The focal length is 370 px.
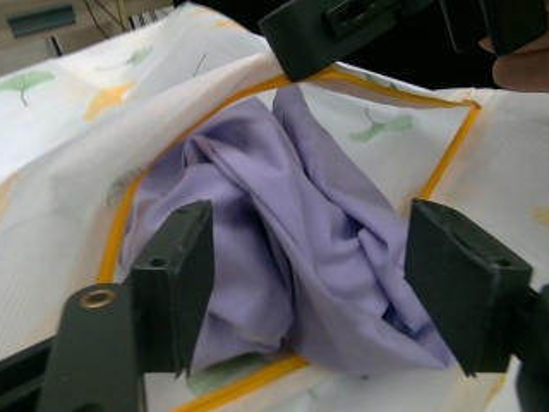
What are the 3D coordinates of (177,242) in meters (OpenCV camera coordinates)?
(-0.020, 0.007, 0.075)

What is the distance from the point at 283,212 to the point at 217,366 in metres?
0.092

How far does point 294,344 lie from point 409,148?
0.197 meters

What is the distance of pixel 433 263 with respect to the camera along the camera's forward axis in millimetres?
85

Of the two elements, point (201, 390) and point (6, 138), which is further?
point (6, 138)

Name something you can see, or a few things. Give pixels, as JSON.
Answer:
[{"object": "purple cloth", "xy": [311, 224]}]

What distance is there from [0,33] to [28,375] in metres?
1.470

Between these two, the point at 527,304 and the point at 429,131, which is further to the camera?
the point at 429,131

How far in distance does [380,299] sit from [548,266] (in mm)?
144

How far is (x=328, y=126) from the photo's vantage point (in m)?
0.323

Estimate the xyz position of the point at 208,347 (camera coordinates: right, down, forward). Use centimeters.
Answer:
(-2.7, 5.8, 15.3)

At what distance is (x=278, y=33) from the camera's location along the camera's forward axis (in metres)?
0.117

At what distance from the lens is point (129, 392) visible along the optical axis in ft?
0.155

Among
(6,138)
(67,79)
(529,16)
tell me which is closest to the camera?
(529,16)

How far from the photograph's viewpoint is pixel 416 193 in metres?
0.256

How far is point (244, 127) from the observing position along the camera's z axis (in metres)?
0.135

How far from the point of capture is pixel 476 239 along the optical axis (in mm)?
78

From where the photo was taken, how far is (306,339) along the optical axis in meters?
0.159
